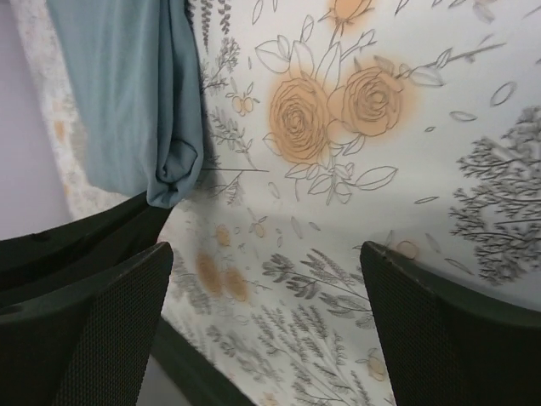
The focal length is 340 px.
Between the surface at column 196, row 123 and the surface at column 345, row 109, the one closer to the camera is the surface at column 345, row 109.
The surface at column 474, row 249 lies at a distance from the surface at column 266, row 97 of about 0.118 m.
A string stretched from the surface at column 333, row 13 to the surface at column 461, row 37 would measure 0.052 m.
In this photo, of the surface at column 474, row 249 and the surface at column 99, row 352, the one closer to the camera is the surface at column 99, row 352.
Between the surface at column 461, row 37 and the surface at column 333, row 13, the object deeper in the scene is the surface at column 333, row 13.
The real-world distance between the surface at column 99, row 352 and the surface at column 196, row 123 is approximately 0.160 m.
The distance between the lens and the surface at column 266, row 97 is 0.175 m.
